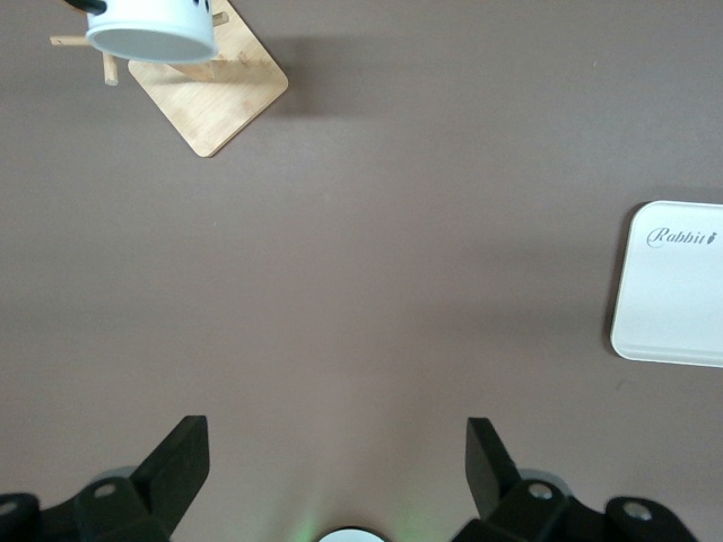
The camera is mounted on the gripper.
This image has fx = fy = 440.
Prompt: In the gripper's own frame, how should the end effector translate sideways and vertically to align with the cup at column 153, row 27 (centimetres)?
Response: It's 14.1 cm left and 22.5 cm up in the gripper's frame.

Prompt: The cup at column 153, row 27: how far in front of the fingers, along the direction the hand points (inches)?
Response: 6.4 in more.

